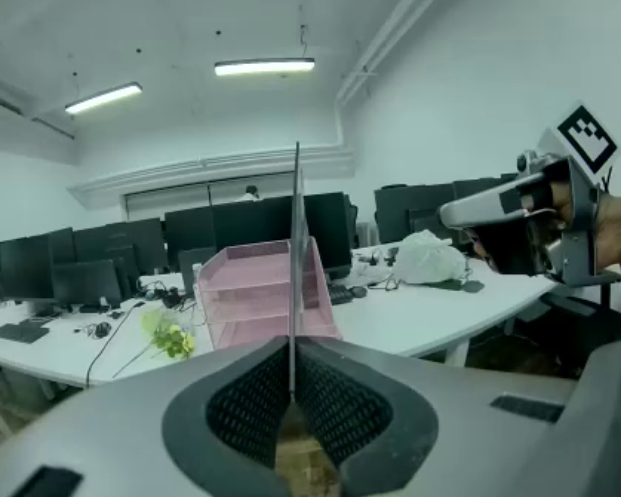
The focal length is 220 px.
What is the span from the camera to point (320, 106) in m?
3.423

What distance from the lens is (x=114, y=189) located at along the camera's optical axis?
9.868 feet

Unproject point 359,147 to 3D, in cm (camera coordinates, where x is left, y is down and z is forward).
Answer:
(-87.8, -174.0, 364.7)

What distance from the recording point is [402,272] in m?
0.978

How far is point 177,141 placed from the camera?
3.025 meters

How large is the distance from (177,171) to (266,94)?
197.6cm

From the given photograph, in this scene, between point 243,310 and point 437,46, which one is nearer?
point 243,310

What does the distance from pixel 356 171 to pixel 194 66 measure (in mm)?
3163

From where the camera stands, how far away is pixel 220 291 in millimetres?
484

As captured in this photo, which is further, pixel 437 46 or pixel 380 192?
pixel 437 46

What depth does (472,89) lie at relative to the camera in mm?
1483

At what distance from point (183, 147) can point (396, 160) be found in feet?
10.803

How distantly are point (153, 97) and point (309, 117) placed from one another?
2.636m

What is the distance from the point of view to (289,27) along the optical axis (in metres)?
1.986

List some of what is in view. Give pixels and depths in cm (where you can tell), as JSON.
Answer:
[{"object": "desk among dark monitors", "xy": [125, 328], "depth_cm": 70.9}, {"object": "notebook", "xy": [295, 244]}, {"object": "desk organizer", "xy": [248, 303], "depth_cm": 49.7}]

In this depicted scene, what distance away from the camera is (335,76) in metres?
3.132

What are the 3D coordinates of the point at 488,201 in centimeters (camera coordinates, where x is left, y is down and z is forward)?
(-15.6, -3.8, 16.8)
